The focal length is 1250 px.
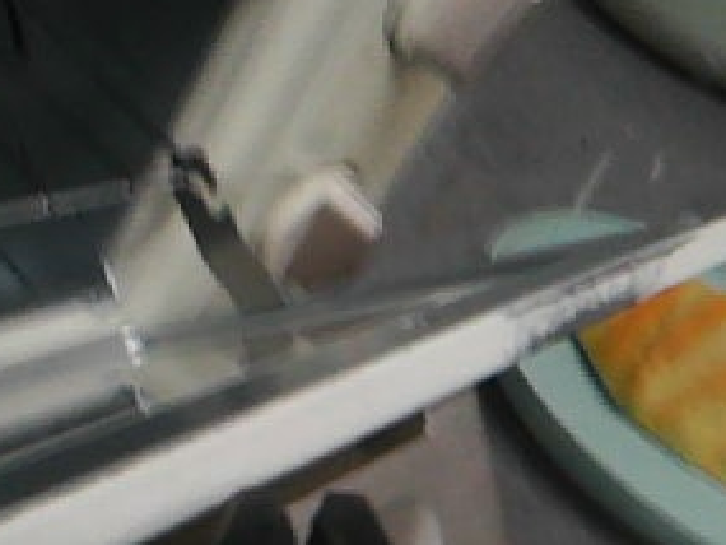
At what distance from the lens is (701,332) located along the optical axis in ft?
1.53

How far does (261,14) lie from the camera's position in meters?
0.29

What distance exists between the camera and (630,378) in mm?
450

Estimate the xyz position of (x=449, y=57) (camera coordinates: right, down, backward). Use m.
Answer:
(0.020, -0.050, -0.291)

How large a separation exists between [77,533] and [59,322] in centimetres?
20.1

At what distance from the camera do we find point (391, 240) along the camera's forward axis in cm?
45.7

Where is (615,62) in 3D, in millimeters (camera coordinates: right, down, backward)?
(141, -118, -707)

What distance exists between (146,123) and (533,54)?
1.230ft

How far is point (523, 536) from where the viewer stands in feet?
1.21

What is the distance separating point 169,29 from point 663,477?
232mm

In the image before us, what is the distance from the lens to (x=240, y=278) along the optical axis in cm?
31.2

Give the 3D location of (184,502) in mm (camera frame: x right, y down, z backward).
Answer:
(-19, 25, -134)

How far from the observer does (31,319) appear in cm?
31.9

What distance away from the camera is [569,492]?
396 millimetres

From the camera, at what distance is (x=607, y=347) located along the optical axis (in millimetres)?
456
